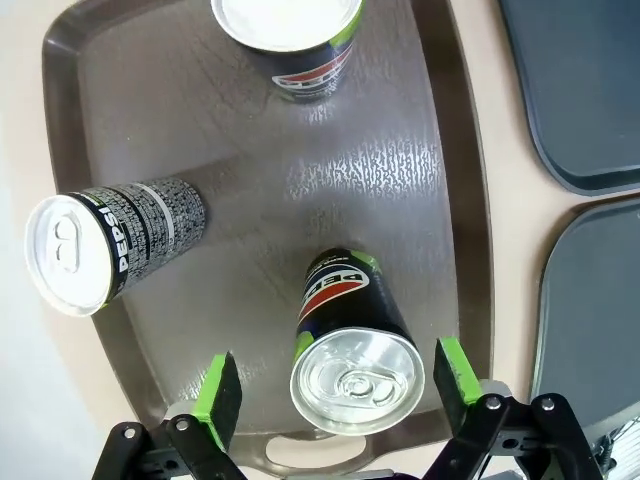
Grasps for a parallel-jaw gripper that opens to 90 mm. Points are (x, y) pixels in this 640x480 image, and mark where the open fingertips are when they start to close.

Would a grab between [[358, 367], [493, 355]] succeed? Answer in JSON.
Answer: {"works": false, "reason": "finger_hits_object"}

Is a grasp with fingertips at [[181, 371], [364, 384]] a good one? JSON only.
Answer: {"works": false, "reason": "finger_hits_object"}

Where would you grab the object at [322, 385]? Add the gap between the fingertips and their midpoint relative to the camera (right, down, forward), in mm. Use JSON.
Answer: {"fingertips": [[273, 356], [434, 335]], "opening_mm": 74, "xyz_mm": [15, 46, 157]}

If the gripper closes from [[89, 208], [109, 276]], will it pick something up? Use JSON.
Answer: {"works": false, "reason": "too_narrow"}

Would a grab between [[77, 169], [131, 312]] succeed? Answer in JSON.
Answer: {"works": true}

